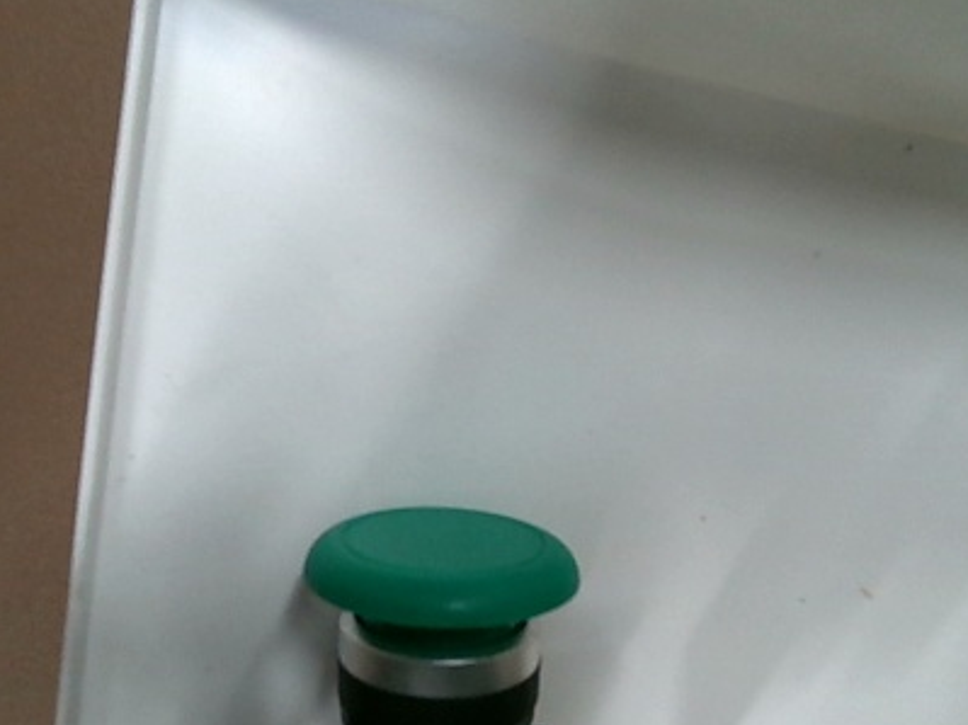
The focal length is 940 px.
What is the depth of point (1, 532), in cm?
21.5
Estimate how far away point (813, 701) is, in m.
0.174
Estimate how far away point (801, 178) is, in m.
0.157
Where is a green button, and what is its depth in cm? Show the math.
Position in the image: (433, 568)
Endpoints: (306, 571), (578, 571)
Apparent size = 578 - 306 = 272 px
True size ≈ 3.8 cm
Depth = focal length · true size / apparent size = 940 · 3.8 / 272 = 13.1 cm
